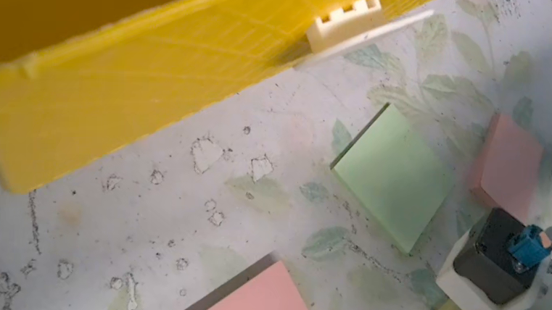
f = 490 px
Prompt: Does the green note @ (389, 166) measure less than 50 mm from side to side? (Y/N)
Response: N.

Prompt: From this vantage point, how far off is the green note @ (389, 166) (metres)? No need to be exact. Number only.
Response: 0.36

